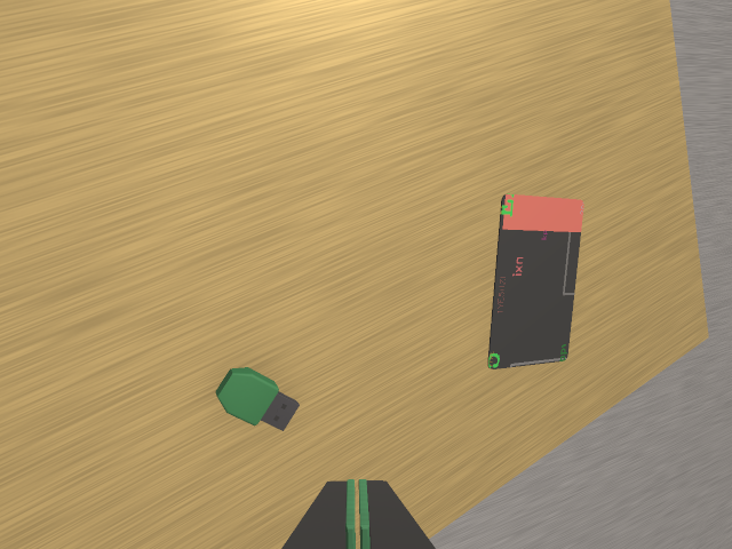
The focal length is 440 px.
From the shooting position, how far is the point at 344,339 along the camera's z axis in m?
0.19

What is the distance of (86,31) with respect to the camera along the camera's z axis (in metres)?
0.13

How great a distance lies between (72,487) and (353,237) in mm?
136

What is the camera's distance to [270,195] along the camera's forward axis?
16.5 cm

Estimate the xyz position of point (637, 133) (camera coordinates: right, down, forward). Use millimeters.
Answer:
(146, -76, 247)

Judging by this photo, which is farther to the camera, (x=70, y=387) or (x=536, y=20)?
(x=536, y=20)

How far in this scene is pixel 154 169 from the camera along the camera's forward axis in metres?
0.15

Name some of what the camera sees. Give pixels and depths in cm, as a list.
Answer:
- card (534, 280): 22.8 cm
- USB stick (255, 398): 16.3 cm

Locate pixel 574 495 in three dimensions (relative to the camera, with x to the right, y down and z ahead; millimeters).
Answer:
(122, 130, 267)

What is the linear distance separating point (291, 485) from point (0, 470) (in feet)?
0.33

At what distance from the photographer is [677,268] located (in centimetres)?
27.8

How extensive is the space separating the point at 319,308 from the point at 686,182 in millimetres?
236

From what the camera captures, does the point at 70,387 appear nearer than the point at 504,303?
Yes

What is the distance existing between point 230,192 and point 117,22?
2.46 inches

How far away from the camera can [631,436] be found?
28.3 cm

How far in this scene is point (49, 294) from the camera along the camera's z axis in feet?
0.45

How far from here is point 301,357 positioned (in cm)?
17.9
